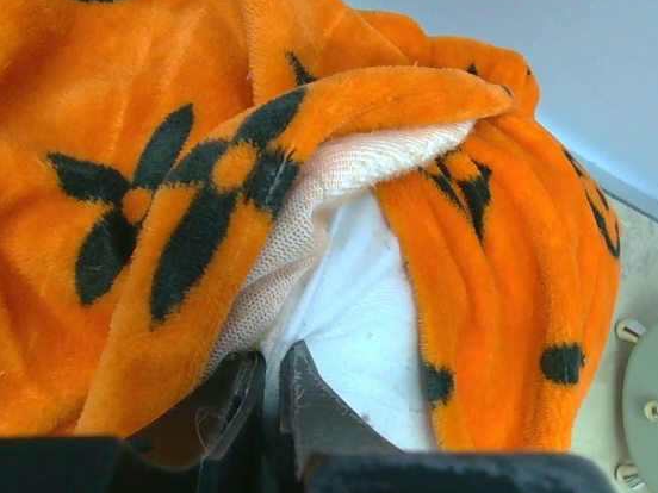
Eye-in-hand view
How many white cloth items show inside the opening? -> One white cloth item shows inside the opening.
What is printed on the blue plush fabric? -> The plush fabric is orange, not blue, and it has dark flower shapes printed on it.
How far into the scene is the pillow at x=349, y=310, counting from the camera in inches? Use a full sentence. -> The depth of the pillow at x=349, y=310 is 5.9 in.
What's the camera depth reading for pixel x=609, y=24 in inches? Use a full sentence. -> By my estimate, pixel x=609, y=24 is 15.7 in from the camera.
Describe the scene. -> A plush, patterned fabric cover fills most of the view, with a white cloth item showing through its opening. Dark gripper fingers reach in from the bottom edge. A pale surface lies behind it at the upper right, and part of a rounded object with small knobs shows at the lower right.
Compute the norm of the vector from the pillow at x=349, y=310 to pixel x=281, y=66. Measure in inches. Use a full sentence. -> The segment joining the pillow at x=349, y=310 and pixel x=281, y=66 has a length of 3.3 in.
